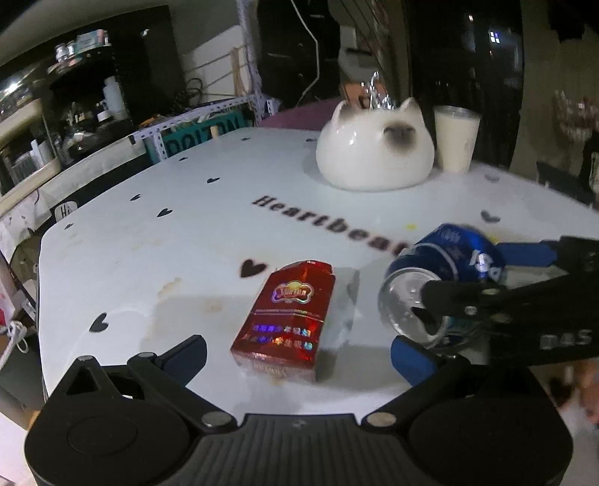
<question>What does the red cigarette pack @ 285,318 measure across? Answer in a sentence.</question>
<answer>The span of the red cigarette pack @ 285,318 from edge to edge is 51 mm.</answer>
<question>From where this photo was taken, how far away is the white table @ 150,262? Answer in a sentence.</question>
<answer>From the viewpoint of this photo, the white table @ 150,262 is 295 mm away.</answer>
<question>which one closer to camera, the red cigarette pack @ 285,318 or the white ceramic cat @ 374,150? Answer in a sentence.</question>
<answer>Of the red cigarette pack @ 285,318 and the white ceramic cat @ 374,150, the lower depth value goes to the red cigarette pack.</answer>
